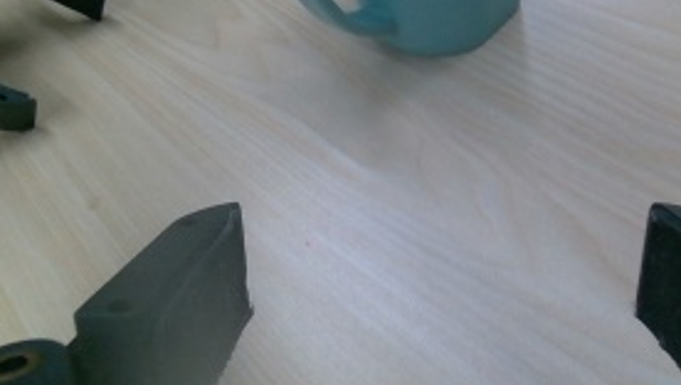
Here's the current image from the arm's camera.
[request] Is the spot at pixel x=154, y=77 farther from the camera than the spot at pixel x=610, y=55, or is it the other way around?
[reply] the spot at pixel x=154, y=77
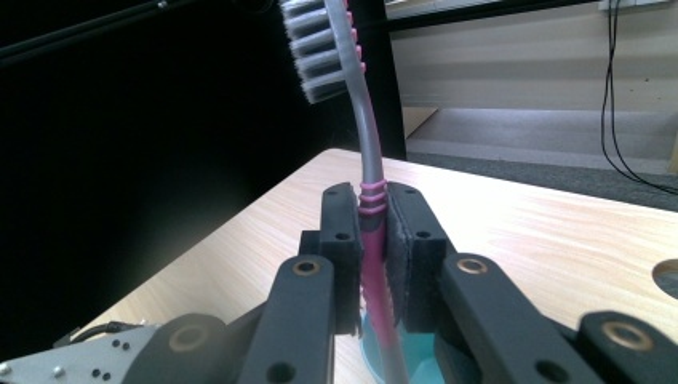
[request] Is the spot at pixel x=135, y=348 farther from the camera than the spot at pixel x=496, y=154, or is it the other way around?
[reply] the spot at pixel x=496, y=154
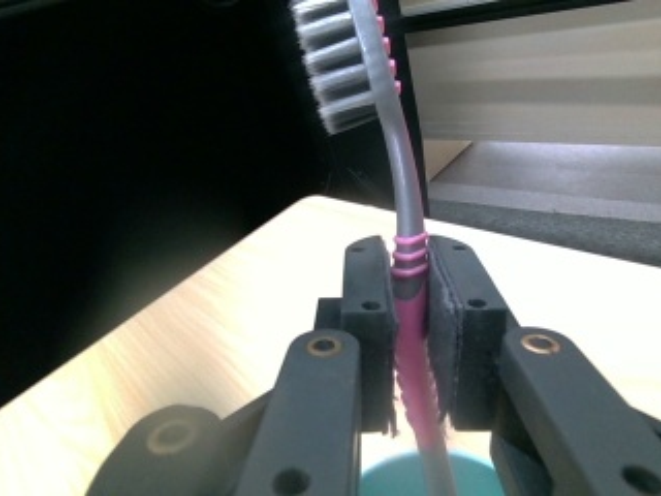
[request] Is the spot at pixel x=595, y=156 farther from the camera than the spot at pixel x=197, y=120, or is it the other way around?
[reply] the spot at pixel x=595, y=156
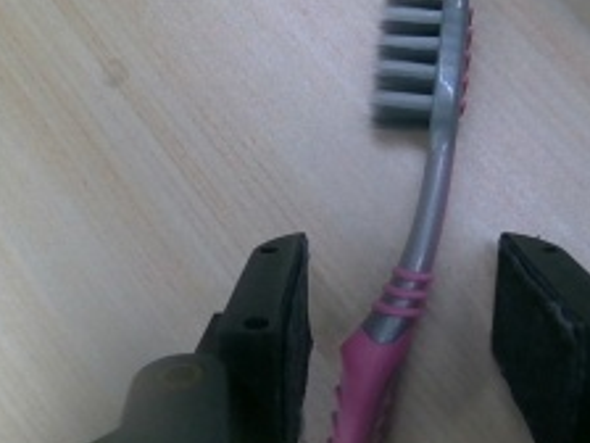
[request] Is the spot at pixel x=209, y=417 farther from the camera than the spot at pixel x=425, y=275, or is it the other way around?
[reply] the spot at pixel x=425, y=275
